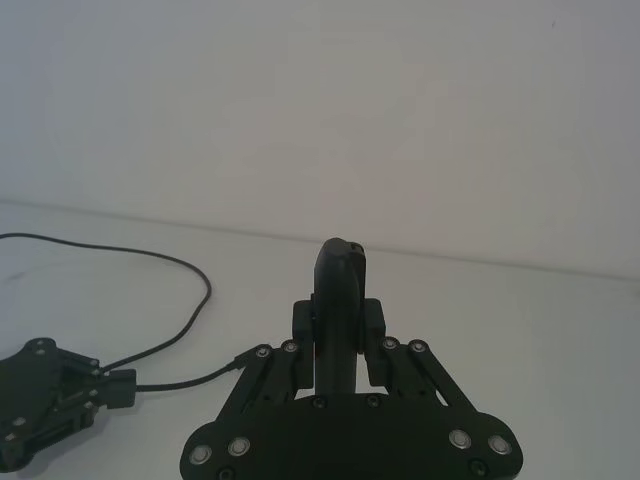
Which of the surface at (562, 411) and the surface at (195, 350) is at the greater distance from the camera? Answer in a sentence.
The surface at (195, 350) is further.
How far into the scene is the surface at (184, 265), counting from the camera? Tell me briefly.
488 mm.
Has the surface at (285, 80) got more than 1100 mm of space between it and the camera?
no
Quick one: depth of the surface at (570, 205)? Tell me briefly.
Around 486 mm.
